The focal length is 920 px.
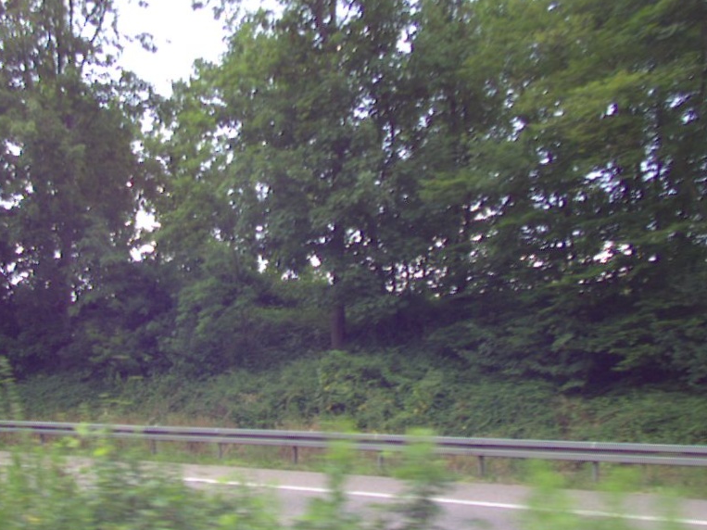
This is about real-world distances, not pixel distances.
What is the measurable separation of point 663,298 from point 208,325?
11.1 metres

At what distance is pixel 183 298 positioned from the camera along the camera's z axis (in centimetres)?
2568

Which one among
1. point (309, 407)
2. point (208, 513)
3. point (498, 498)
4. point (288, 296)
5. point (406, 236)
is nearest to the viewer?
point (208, 513)

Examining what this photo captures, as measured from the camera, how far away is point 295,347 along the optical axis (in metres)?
26.1

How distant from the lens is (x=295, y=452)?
2029 cm

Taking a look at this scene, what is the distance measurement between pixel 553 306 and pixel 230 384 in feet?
28.3

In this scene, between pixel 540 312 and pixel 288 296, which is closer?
pixel 540 312

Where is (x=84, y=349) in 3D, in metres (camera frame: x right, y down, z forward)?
(-8.48, 2.55, 28.37)

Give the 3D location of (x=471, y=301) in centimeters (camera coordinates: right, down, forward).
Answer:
(316, 104, 2678)

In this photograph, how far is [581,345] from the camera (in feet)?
67.3

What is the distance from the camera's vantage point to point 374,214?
23.9m

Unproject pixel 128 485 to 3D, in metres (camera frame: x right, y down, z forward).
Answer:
(-3.94, 3.77, 15.72)

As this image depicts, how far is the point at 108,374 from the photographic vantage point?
27.7 meters

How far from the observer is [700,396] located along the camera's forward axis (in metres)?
19.4

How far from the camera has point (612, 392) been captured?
20673 millimetres

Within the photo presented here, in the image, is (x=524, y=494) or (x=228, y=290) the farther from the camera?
(x=228, y=290)

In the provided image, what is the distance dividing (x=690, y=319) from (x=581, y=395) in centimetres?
413

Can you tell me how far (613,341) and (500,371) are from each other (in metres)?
2.70

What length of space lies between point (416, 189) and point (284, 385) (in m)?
5.73

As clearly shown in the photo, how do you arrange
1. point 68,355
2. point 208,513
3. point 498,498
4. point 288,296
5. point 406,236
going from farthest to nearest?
point 288,296
point 68,355
point 406,236
point 498,498
point 208,513

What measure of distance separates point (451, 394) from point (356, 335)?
4.84 m

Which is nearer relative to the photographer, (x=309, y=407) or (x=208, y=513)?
(x=208, y=513)

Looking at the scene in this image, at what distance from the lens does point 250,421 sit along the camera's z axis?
22.8 metres
